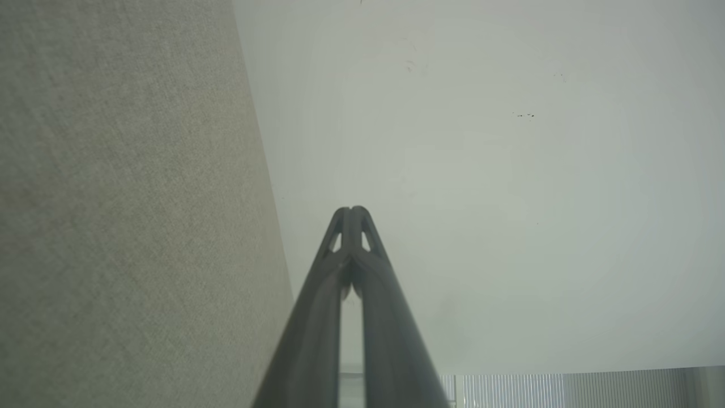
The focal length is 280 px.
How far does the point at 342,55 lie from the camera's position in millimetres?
510

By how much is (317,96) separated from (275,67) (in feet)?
0.304

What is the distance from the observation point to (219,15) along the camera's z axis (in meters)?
0.258

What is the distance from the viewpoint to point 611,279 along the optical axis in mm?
759

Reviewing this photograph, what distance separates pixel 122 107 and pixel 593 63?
27.88 inches

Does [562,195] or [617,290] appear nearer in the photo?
[562,195]

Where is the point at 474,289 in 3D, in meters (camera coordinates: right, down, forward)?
(0.353, 0.292, 0.868)

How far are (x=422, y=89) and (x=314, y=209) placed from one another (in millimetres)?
381

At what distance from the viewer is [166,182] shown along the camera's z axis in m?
0.191

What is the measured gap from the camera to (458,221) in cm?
72.0

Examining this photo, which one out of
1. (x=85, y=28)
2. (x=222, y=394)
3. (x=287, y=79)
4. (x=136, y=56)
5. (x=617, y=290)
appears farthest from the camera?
(x=617, y=290)

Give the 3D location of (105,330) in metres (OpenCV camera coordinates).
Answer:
(-0.144, 0.076, 0.148)

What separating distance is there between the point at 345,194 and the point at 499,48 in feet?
1.427

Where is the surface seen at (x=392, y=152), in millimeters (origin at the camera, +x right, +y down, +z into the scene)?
(68, -97, 617)

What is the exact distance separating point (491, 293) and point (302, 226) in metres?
0.627

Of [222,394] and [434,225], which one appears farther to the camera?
[434,225]

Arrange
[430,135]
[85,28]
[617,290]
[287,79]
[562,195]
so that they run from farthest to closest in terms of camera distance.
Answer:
1. [617,290]
2. [562,195]
3. [430,135]
4. [287,79]
5. [85,28]

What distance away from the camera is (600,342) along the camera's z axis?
0.834 m

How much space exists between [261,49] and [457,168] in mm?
470

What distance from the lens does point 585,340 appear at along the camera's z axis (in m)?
0.834

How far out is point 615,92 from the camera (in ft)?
1.753

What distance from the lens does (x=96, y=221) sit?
0.142 meters

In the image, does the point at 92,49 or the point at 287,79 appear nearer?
the point at 92,49
